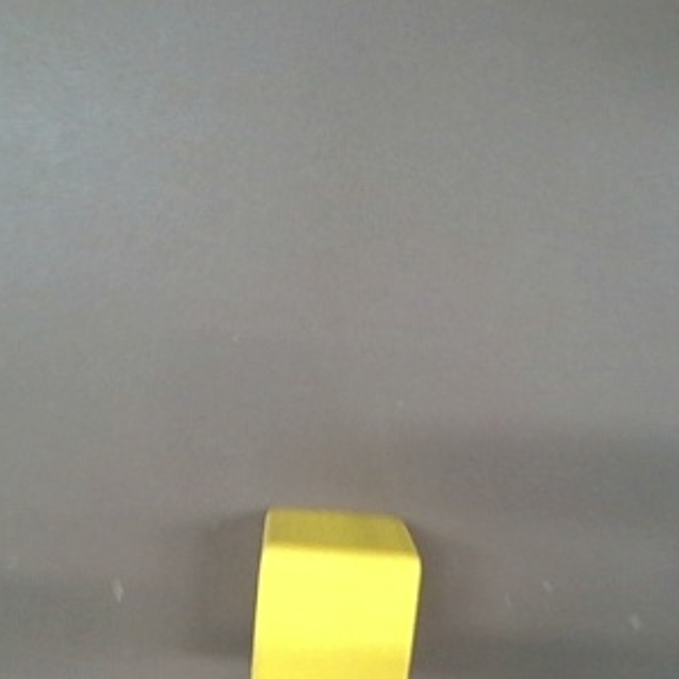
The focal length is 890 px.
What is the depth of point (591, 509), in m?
0.318
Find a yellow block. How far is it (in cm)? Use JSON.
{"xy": [338, 573], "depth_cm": 27.3}
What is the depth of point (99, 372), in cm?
30.4
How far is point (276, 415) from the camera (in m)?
0.309
